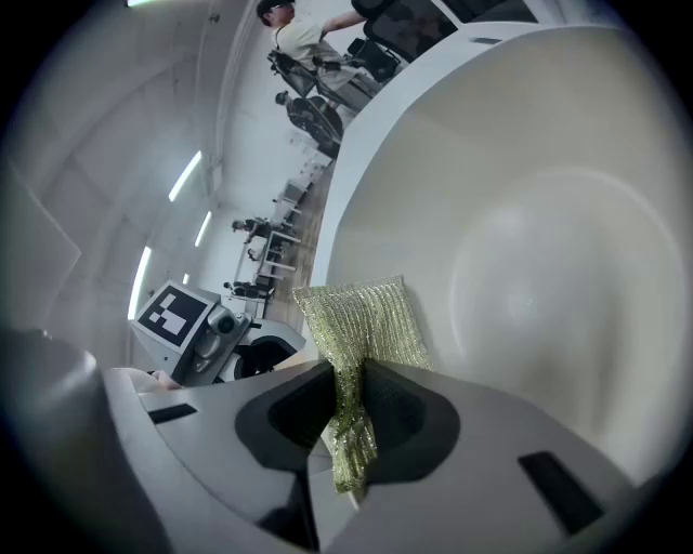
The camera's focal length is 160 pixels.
Question: Is the point at (271, 340) or the point at (319, 301) the nearer one?
Answer: point at (319, 301)

Question: Kindly provide the distance between the point at (390, 208) and the point at (283, 380). (in centimeters) Digits only.
Answer: 14.5

Question: Which has the larger distance to the camera, the point at (283, 380) or the point at (384, 261)?
Answer: point at (384, 261)

